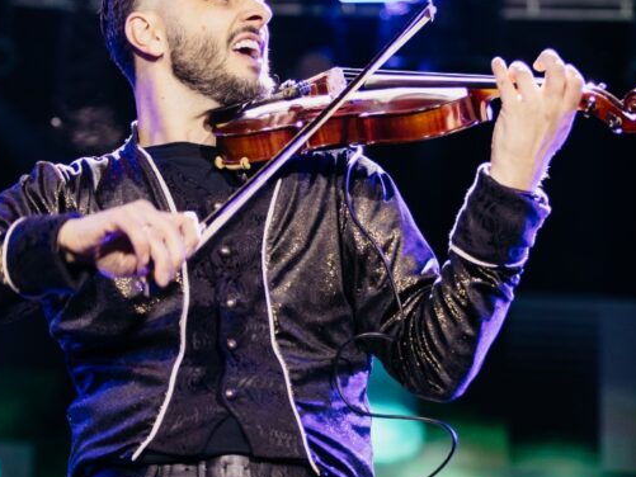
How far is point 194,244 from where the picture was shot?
7.55ft

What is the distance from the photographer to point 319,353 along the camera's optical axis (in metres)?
2.78

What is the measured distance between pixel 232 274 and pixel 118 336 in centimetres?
24

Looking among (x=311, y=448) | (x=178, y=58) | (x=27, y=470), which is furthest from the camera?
(x=27, y=470)

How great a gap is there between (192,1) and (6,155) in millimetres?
4599

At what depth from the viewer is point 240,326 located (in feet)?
8.94

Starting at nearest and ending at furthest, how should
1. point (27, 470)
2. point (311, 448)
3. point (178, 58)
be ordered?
point (311, 448) < point (178, 58) < point (27, 470)

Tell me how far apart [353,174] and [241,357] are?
485mm

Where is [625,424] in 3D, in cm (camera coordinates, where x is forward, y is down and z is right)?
(753, 92, 152)

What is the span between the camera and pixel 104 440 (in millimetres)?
2672

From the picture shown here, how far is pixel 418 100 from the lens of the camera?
2.87 m

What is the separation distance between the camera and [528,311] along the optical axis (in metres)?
7.55

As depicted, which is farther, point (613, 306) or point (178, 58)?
point (613, 306)

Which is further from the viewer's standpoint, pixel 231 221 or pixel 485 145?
pixel 485 145

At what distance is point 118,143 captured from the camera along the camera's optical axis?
702cm

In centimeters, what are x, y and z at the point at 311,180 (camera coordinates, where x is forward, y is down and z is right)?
(295, -11, -1)

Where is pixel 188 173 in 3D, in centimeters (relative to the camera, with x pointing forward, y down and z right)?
(299, -13, -26)

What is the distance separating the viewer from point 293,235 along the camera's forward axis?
2.86 m

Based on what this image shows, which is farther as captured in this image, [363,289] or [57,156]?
[57,156]

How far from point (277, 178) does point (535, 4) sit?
14.9 feet

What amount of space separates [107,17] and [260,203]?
0.74m

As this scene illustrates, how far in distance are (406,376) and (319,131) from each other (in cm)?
49

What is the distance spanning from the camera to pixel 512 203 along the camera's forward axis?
8.72ft
